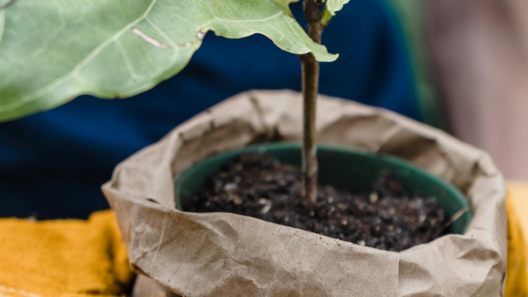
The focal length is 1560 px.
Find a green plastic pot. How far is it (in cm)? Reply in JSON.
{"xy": [341, 175], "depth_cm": 51.2}
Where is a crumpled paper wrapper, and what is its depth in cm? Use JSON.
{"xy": [337, 272], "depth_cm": 43.9}
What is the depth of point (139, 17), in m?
0.40
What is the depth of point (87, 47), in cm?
38.6
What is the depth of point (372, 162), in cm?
50.8
